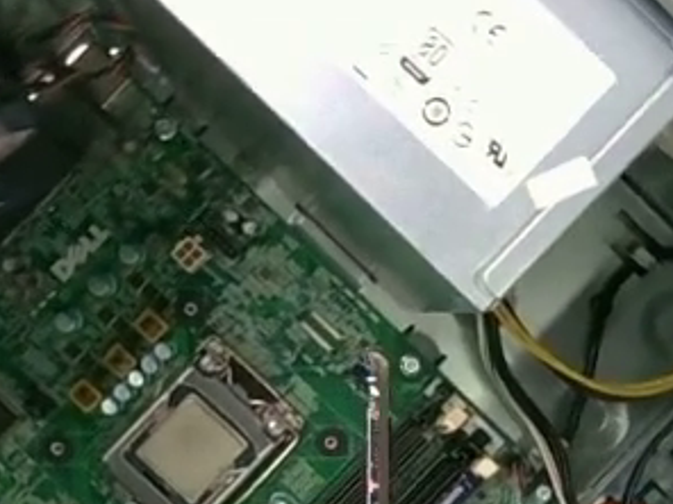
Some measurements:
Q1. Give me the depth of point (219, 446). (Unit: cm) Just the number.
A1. 33.8

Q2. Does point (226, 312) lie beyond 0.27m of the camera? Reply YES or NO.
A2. YES

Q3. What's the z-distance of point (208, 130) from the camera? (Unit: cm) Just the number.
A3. 35.4

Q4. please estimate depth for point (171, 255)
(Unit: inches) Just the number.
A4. 13.6

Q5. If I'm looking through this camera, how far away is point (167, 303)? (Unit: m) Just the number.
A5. 0.347

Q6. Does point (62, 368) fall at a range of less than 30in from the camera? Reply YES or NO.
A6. YES

